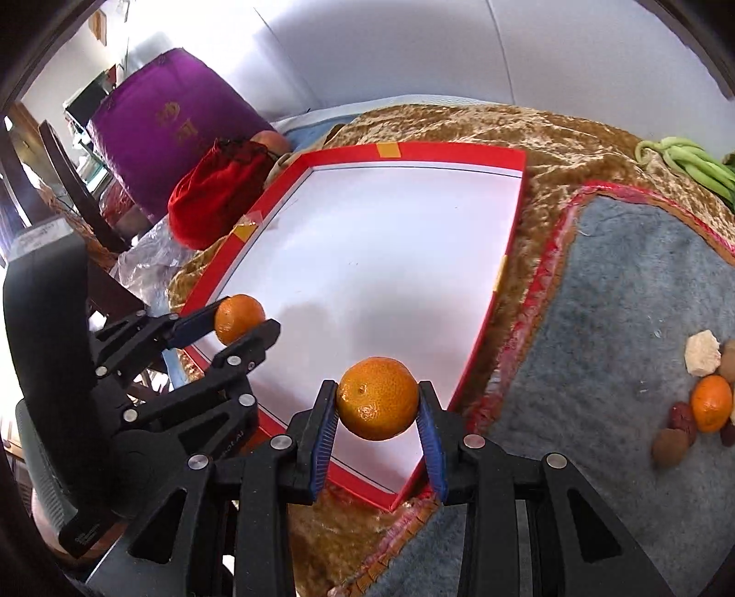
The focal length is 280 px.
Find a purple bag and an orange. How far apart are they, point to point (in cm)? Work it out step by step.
Purple bag: at (184, 110), depth ~ 27.6 cm
Orange: at (376, 392), depth ~ 10.0 cm
Offset across the image ~ 45.8 cm
Depth offset = 27.6 - 10.0 = 17.6 cm
Total distance = sqrt(offset across the image**2 + depth offset**2) = sqrt(45.8**2 + 17.6**2) = 49.1 cm
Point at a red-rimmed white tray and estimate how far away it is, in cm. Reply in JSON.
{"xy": [376, 251], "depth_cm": 21.4}
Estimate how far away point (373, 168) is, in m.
0.27
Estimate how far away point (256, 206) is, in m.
0.28
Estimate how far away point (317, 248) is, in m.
0.24
